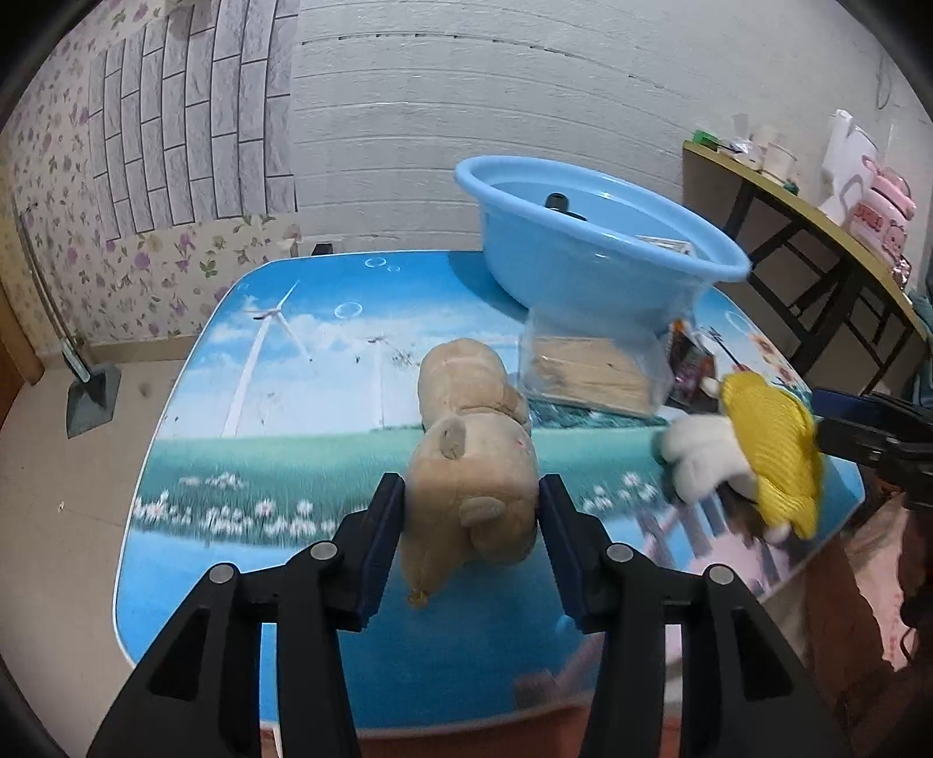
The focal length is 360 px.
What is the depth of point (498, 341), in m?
0.242
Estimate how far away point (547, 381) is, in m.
0.209
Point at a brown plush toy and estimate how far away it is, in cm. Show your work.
Pixel: (471, 477)
Endpoints: (406, 472), (537, 476)
Size in the image = √((537 - 406)² + (476 - 472)²) = 131 px
True size ≈ 4.3 cm
Distance = focal length × true size / size in the image = 360 × 4.3 / 131 = 11.8 cm
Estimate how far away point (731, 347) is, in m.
0.292
